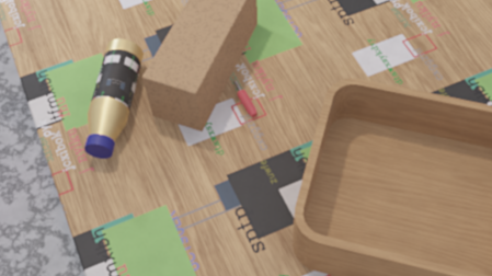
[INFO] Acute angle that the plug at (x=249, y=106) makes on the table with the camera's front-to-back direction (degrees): 22 deg
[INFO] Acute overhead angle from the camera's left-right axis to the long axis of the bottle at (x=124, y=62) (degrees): 84 deg
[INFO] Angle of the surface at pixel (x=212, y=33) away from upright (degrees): 90 deg
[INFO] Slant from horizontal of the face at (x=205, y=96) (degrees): 90 deg
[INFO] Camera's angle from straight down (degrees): 32 deg
